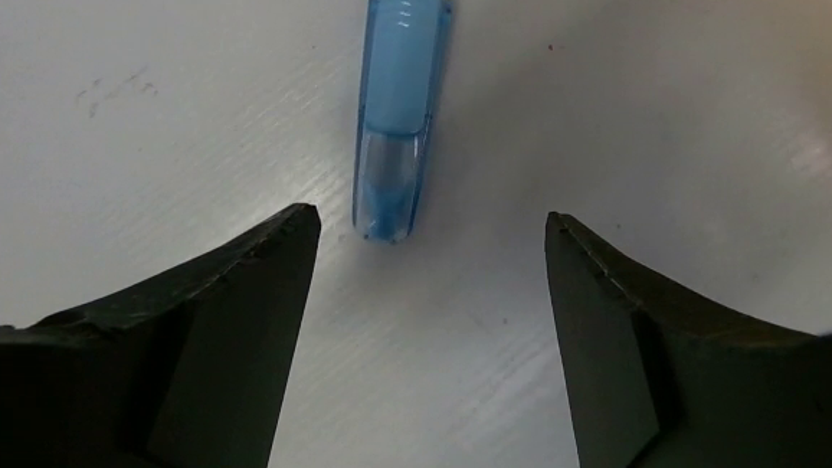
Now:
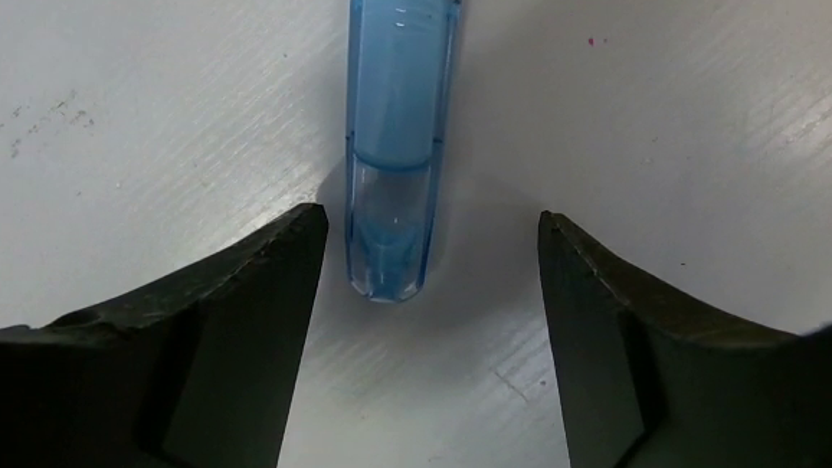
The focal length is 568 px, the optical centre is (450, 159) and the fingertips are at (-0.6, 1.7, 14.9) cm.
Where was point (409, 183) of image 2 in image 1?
[405, 147]
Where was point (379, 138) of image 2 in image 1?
[383, 111]
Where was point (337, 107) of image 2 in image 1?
[353, 90]
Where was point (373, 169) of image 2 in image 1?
[378, 134]
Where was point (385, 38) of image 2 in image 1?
[392, 34]
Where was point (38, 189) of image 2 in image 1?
[108, 144]
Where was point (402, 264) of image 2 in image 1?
[396, 211]
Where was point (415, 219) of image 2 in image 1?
[408, 175]
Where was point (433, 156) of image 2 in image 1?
[425, 128]
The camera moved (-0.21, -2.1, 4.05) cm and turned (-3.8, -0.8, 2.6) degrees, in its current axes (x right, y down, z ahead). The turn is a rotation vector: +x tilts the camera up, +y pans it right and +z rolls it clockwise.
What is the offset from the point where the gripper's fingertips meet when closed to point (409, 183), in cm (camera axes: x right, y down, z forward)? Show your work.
Same point in image 1: (405, 147)
Lens distortion: small
Corrected for the turn = (405, 147) rotated by (3.8, 0.8, -2.6) degrees = (411, 111)
Parallax in y = 111 - 183 = -72 px
Pixels from centre = 111 - 159 = -48 px
Depth = (focal length * move down - pixels from centre * move ahead) / parallax = (568 * (-2.1) - (-48) * 4.05) / (-72) = (-1192.8 - (-194.4)) / (-72) = -998.4 / (-72) = 13.9 cm
Right of the camera = (x - centre x) * depth / focal length = (409 - 450) * 13.9 / 568 = -1.0 cm
Down from the camera = (y - centre y) * depth / focal length = (183 - 159) * 13.9 / 568 = 0.6 cm
Offset = (right, down, depth) - fingertips = (-1.0, 0.6, 13.9) - (-0.6, 1.7, 14.9) = (-0.4, -1.1, -1.0) cm
Would the fingertips close on that exact spot? maybe
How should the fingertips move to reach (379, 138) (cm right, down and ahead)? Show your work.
Same point in image 1: (383, 111)
Lens distortion: small
Corrected for the turn = (383, 111) rotated by (3.8, 0.8, -2.6) degrees = (388, 76)
Parallax in y = 76 - 138 = -62 px
Pixels from centre = 76 - 159 = -83 px
Depth = (focal length * move down - pixels from centre * move ahead) / parallax = (568 * (-2.1) - (-83) * 4.05) / (-62) = (-1192.8 - (-336.15)) / (-62) = -856.65 / (-62) = 13.8 cm
Right of the camera = (x - centre x) * depth / focal length = (379 - 450) * 13.8 / 568 = -1.7 cm
Down from the camera = (y - centre y) * depth / focal length = (138 - 159) * 13.8 / 568 = -0.5 cm
Offset = (right, down, depth) - fingertips = (-1.7, -0.5, 13.8) - (-0.6, 1.7, 14.9) = (-1.1, -2.2, -1.1) cm
Would the fingertips close on that exact spot? no
